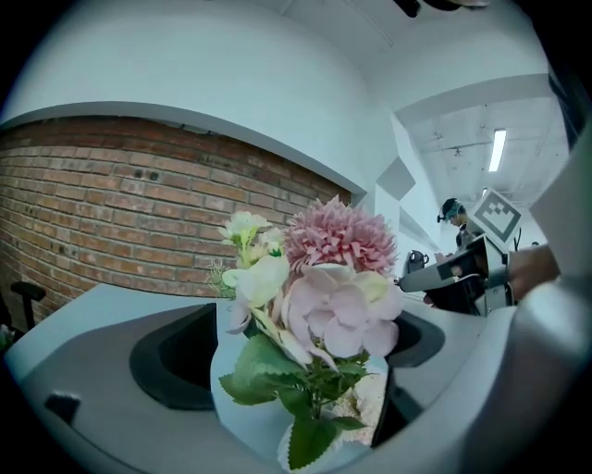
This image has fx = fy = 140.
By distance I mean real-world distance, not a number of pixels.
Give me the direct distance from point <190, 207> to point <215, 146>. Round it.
28 cm

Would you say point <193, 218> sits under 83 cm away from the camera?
yep

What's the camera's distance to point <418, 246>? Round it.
198 cm

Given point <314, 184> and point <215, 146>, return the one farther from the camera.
point <314, 184>

